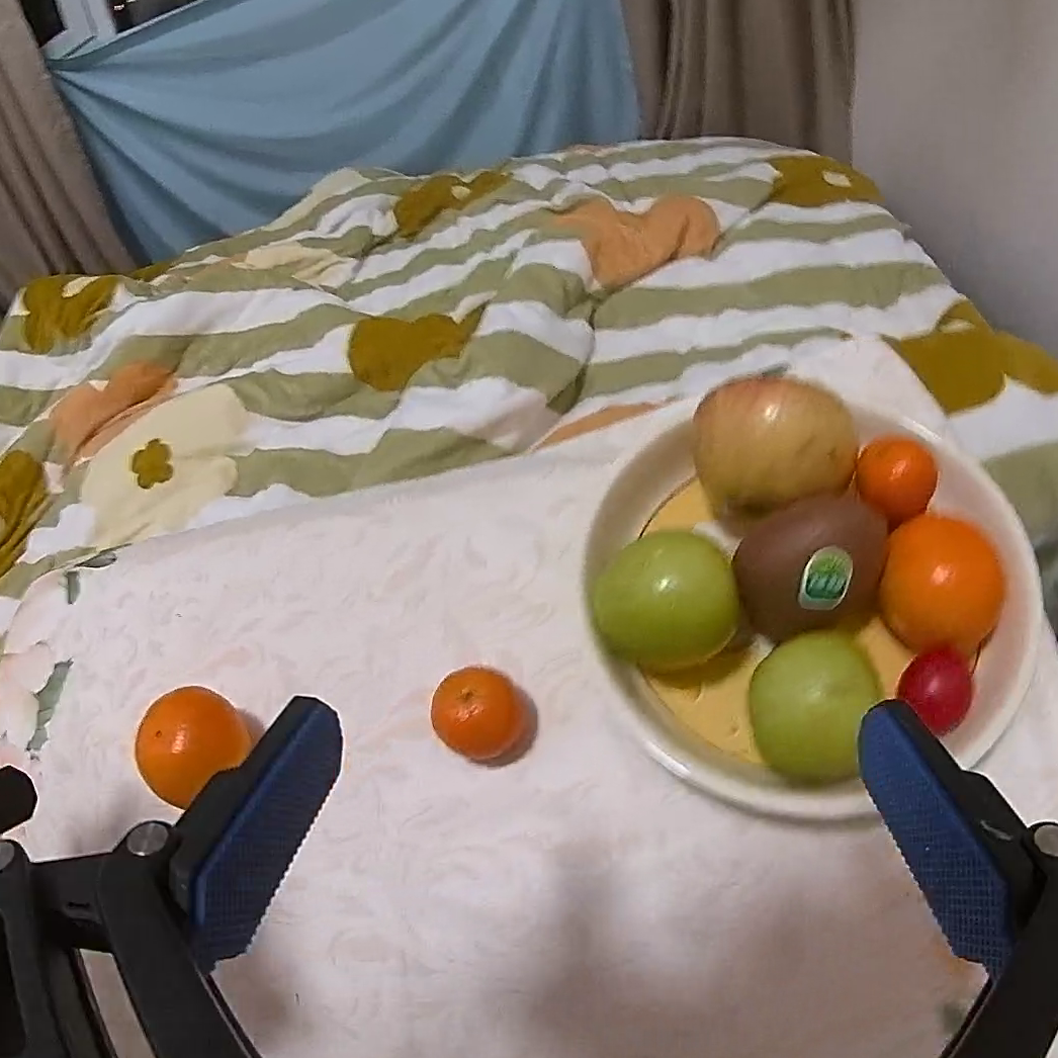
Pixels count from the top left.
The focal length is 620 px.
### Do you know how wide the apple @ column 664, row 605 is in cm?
5 cm

